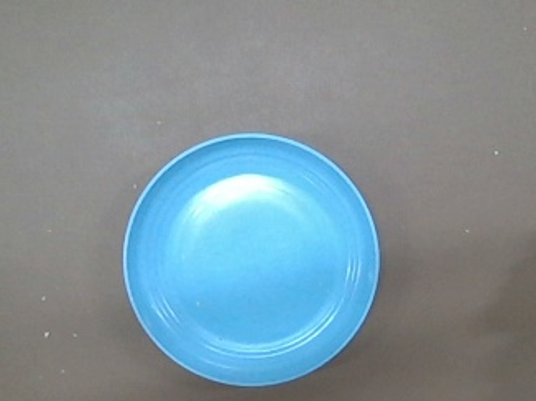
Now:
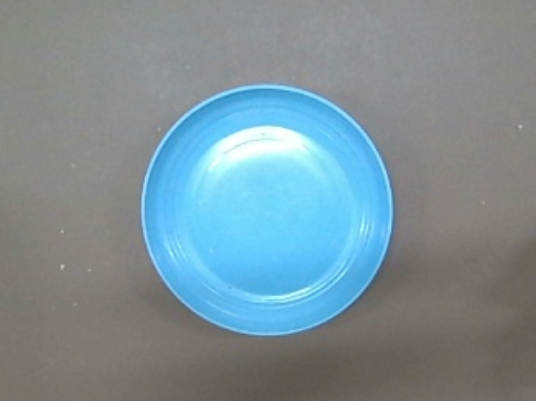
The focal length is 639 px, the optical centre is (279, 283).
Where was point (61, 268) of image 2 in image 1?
[45, 336]
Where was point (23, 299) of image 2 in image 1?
[8, 371]
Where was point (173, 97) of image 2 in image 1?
[146, 153]
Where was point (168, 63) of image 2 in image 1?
[138, 119]
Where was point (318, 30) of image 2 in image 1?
[286, 74]
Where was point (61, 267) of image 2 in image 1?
[45, 334]
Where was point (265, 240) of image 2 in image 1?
[252, 289]
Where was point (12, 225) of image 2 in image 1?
out of view
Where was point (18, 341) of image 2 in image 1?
out of view
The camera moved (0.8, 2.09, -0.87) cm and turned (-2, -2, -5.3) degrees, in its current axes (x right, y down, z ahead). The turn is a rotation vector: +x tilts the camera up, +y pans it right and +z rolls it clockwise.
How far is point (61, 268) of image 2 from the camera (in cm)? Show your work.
Match in image 1: (45, 336)
Lens distortion: small
With the camera's turn undone = (45, 336) rotated by (2, 2, 5.3) degrees = (68, 293)
Shift in y = 293 - 268 = 25 px
Pixels from centre = 293 - 283 = 10 px
Depth = (focal length * move down - pixels from centre * move ahead) / shift = (639 * 2.09 - 10 * (-0.87)) / 25 = (1335.51 - (-8.7)) / 25 = 1344.21 / 25 = 53.8 cm
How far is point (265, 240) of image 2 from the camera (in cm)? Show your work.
Match in image 1: (252, 289)
Lens distortion: small
With the camera's turn undone = (252, 289) rotated by (2, 2, 5.3) degrees = (275, 265)
Shift in y = 265 - 240 = 25 px
Pixels from centre = 265 - 283 = -18 px
Depth = (focal length * move down - pixels from centre * move ahead) / shift = (639 * 2.09 - (-18) * (-0.87)) / 25 = (1335.51 - 15.66) / 25 = 1319.85 / 25 = 52.8 cm
